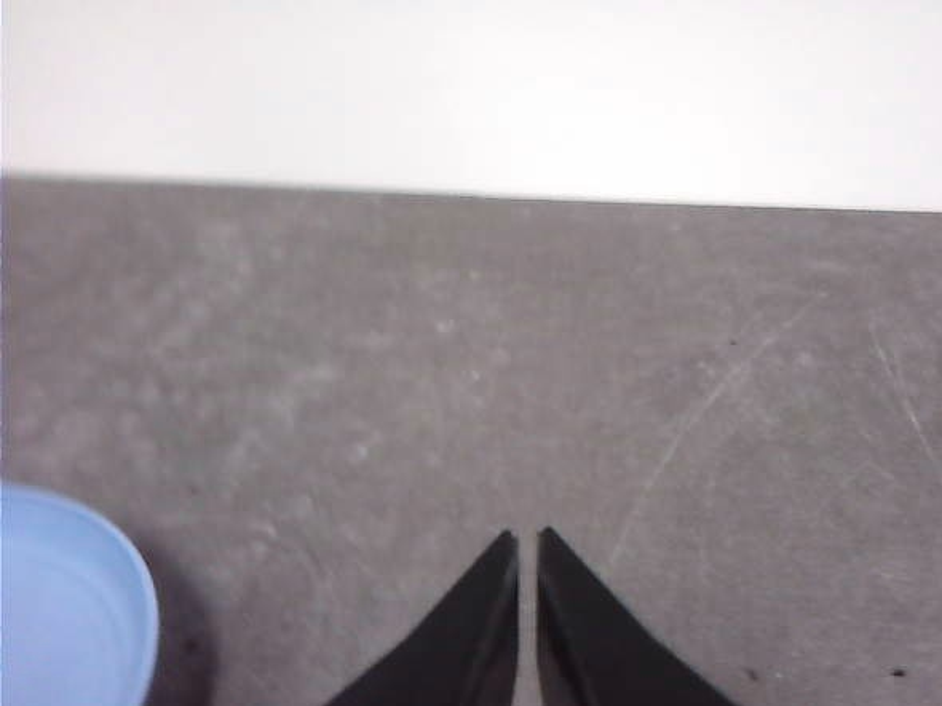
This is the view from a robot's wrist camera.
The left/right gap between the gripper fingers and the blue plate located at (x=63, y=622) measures 16.0 cm left.
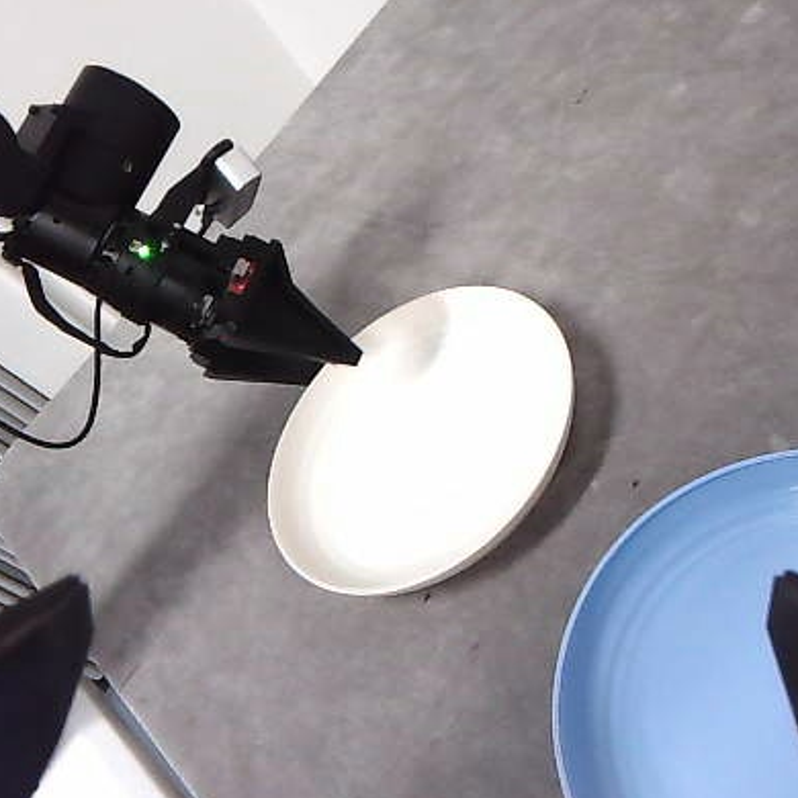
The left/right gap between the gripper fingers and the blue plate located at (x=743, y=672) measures 12.2 cm right.
